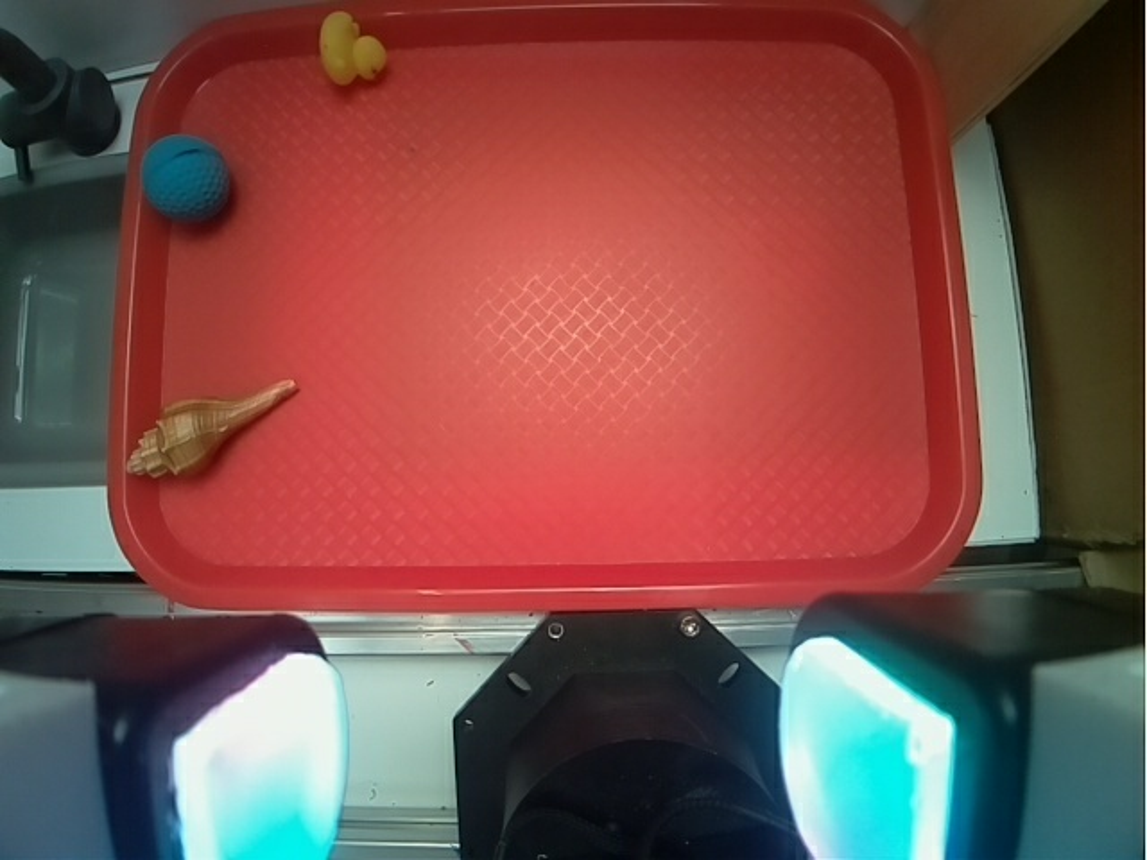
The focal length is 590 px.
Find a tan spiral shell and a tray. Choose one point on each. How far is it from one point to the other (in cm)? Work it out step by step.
Tan spiral shell: pixel (203, 432), depth ≈ 26.7 cm
Tray: pixel (574, 323), depth ≈ 28.6 cm
Offset in the image plane ≈ 18.0 cm
Depth offset = 28.6 - 26.7 = 1.9 cm
Distance = √(offset in the image plane² + depth offset²) = √(18.0² + 1.9²) = 18.1 cm
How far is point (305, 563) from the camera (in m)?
0.281
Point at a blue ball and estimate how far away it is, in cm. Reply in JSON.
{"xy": [189, 176], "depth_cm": 27.0}
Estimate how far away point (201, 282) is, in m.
0.294
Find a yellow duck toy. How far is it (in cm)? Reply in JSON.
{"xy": [350, 47], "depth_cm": 27.8}
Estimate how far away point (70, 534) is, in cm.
29.7
